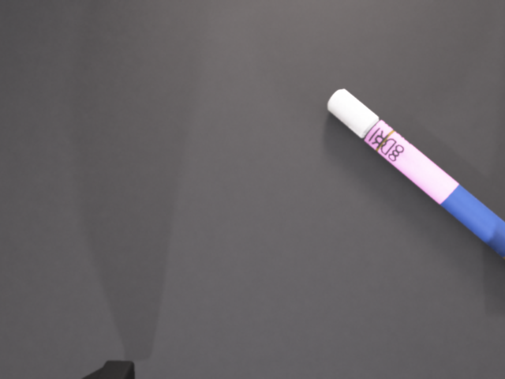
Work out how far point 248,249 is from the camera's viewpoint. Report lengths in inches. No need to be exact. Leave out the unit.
6

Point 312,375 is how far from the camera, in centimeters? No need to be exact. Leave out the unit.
13

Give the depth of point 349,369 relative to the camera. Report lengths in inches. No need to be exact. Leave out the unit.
5

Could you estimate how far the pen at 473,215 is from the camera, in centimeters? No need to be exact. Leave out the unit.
14

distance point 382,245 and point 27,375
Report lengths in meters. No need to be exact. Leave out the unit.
0.09

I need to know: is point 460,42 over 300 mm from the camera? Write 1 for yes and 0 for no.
0

